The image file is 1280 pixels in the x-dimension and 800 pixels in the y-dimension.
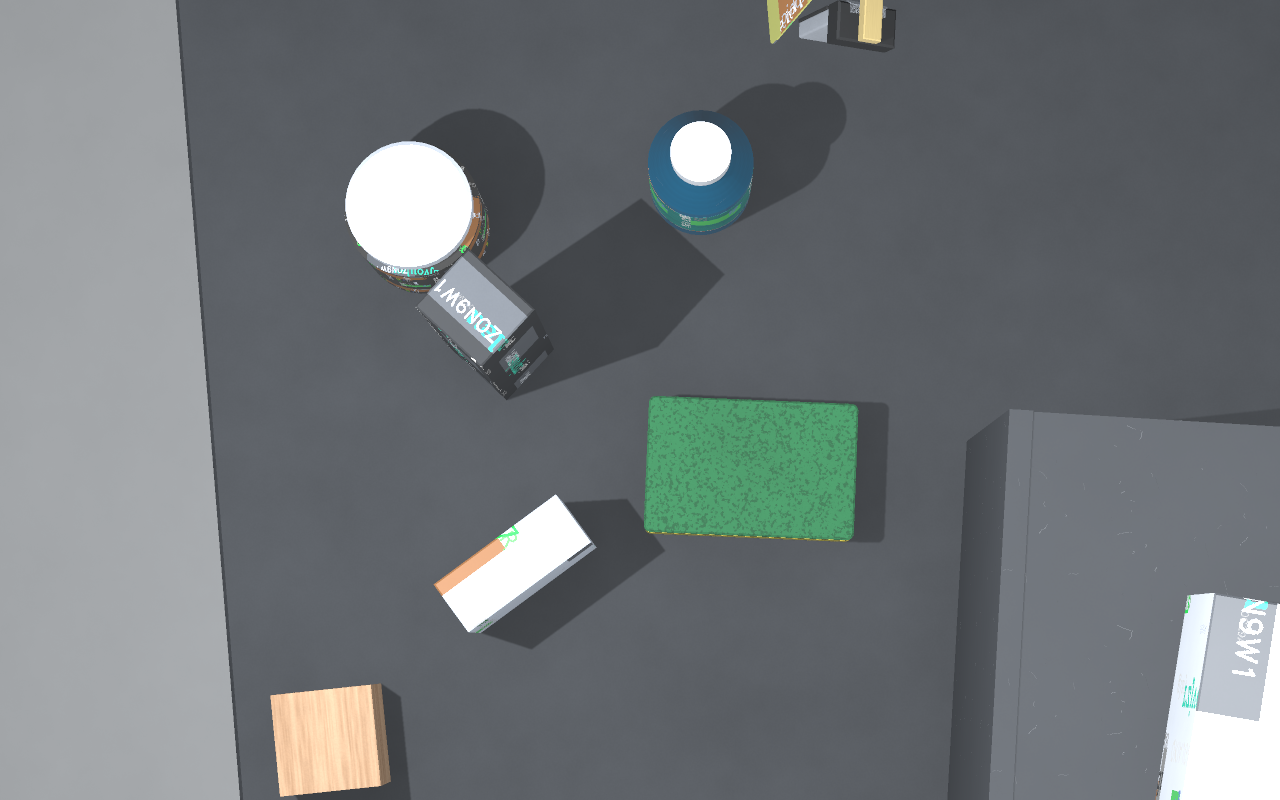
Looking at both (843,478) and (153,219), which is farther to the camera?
(153,219)

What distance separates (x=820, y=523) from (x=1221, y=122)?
0.990ft

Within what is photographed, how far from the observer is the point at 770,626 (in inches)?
63.10

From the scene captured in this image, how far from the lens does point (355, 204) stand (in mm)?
1522

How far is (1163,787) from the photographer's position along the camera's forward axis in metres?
1.356

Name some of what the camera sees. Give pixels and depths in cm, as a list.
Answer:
- cube (330,740): 155.1 cm

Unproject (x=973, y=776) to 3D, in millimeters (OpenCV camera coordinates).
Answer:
(158, 178, 1456)

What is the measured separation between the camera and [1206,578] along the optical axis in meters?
1.381

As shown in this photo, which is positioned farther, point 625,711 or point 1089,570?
point 625,711

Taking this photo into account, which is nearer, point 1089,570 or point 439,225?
point 1089,570

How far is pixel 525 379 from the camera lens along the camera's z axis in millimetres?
1612

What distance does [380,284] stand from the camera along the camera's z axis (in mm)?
1621

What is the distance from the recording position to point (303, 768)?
5.087 ft

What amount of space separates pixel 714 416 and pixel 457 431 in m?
0.138

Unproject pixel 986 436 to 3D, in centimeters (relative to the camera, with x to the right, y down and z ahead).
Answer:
(16.8, 1.8, 149.6)

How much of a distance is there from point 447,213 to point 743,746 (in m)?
0.319

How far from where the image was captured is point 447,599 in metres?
1.519

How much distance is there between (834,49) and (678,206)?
0.148 meters
